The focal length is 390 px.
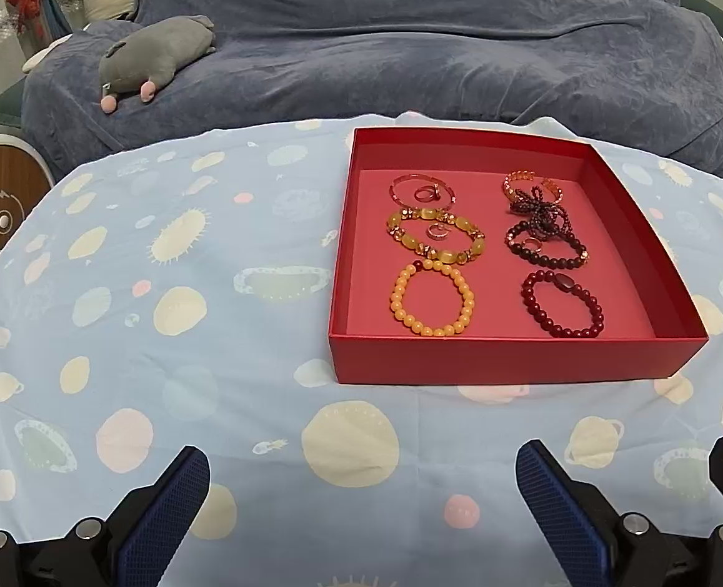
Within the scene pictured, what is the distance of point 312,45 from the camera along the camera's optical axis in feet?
3.113

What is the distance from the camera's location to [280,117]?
0.834 meters

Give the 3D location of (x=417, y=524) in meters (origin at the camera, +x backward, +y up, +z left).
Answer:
(-0.169, -0.117, -0.029)

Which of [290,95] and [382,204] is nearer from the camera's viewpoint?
[382,204]

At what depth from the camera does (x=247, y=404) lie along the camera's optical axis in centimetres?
21.8

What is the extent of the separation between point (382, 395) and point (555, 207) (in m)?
0.222

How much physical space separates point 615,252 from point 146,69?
3.627 ft

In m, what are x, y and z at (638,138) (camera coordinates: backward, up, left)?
(-0.753, 0.427, -0.716)

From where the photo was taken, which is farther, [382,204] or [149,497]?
[382,204]

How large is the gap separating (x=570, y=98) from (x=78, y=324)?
1025 mm

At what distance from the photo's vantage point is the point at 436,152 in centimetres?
35.5

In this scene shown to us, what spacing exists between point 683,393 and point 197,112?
1.037m

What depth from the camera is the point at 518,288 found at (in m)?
0.266

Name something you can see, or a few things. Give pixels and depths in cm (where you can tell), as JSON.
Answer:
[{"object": "grey plush", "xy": [152, 57], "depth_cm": 78.8}, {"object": "dark red bead bracelet", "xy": [562, 303]}, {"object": "red tray", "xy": [509, 361], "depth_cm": 19.3}, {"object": "yellow stone bracelet", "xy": [433, 236]}, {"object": "orange bead bracelet", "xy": [432, 298]}, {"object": "light blue cloth", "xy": [171, 365], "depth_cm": 23.9}]

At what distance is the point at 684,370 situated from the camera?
208 millimetres

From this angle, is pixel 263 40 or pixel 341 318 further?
pixel 263 40

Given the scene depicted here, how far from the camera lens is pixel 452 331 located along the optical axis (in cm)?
23.8

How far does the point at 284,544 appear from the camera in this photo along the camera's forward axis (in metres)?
0.164
